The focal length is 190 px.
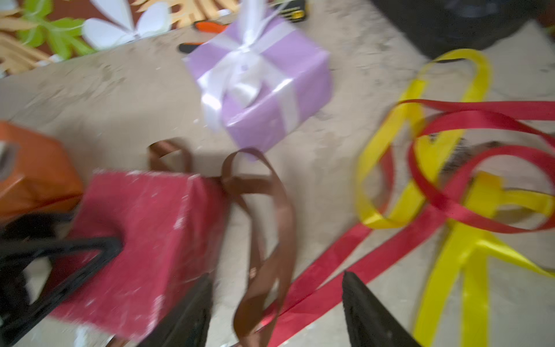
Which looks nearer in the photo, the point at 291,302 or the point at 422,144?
the point at 291,302

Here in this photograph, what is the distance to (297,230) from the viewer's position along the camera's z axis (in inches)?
8.84

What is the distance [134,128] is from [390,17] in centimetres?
44.4

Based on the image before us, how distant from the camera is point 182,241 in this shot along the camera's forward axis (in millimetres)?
172

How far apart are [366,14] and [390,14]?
1.72 inches

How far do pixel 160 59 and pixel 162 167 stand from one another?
24.9 centimetres

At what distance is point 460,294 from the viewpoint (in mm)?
177

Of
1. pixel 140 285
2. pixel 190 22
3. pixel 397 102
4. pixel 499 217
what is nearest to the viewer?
pixel 140 285

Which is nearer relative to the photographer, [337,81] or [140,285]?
[140,285]

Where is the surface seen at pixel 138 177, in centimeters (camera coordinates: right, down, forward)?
(-14.2, 0.4, 20.0)

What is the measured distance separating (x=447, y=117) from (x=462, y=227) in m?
0.114

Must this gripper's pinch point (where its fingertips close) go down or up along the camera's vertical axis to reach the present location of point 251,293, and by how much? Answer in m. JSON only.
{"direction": "down", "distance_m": 0.067}

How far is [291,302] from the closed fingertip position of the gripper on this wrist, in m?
0.129

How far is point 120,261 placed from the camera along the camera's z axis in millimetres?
171

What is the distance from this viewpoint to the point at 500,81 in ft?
0.782

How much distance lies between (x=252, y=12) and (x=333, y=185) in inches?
8.16

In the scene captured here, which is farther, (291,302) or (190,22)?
(190,22)

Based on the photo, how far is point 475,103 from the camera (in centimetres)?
23.0

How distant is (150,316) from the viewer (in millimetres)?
150

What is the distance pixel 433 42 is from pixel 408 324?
29.7 centimetres

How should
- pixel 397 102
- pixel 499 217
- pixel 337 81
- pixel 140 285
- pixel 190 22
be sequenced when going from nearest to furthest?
pixel 140 285 → pixel 499 217 → pixel 397 102 → pixel 337 81 → pixel 190 22

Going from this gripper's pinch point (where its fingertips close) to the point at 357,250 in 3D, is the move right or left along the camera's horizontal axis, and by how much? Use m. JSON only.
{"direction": "right", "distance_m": 0.085}

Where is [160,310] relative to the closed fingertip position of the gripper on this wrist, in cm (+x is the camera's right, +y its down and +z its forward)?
(-9.1, 4.9, 5.6)

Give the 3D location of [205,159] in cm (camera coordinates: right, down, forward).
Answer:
(-10.2, -1.8, 28.3)

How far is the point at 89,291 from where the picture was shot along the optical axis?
167mm

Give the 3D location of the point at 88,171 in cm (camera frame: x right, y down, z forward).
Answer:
(-31.1, -0.2, 32.0)

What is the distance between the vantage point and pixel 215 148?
287 millimetres
